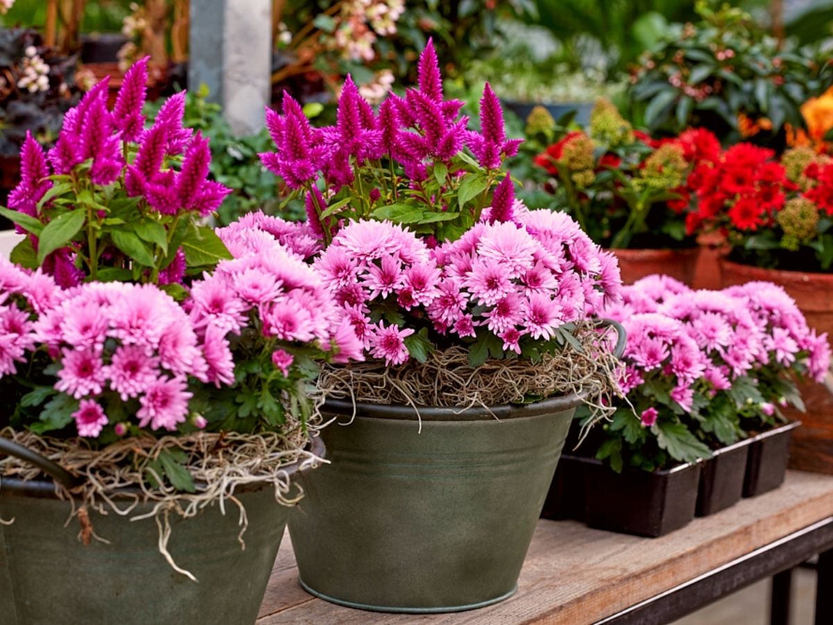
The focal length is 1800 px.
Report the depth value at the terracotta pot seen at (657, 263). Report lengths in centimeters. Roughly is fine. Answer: 255 centimeters.
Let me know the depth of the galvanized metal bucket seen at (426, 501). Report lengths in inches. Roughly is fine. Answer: 67 inches.
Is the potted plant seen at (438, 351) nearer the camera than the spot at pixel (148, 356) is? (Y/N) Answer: N.
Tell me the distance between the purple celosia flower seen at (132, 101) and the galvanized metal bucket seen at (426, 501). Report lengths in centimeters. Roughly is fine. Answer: 47 centimeters.
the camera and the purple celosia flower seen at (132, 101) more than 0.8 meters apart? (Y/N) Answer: Y.
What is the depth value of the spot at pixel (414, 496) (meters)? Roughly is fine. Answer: 1.71 meters.
